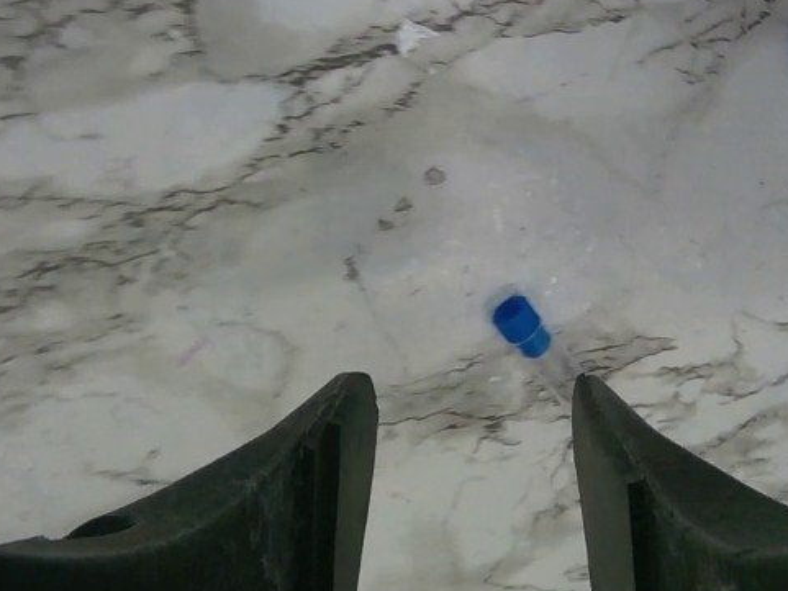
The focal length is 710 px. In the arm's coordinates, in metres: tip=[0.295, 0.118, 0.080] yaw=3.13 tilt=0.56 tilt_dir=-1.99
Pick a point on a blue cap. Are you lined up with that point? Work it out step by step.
Blue cap: pixel (515, 315)
Going straight down, the gripper lands at: (425, 286)
Offset right in the picture ~ 0.026 m
Offset up in the picture ~ -0.009 m
Picture right, in the arm's axes = (cos(yaw), sin(yaw)) = (cos(3.13), sin(3.13)) = (-1.000, 0.012)
Picture up, in the arm's axes = (-sin(yaw), cos(yaw)) = (-0.012, -1.000)
Move = offset right * picture right + offset up * picture up = 0.026 * (-1.000, 0.012) + (-0.009) * (-0.012, -1.000) = (-0.026, 0.009) m
New position = tip + move = (0.295, 0.118) + (-0.026, 0.009) = (0.269, 0.127) m
Distance to move = sqrt((-0.026)**2 + 0.009**2) = 0.028 m
Lined up (within 0.02 m)? 0.028 >= 0.02, so no
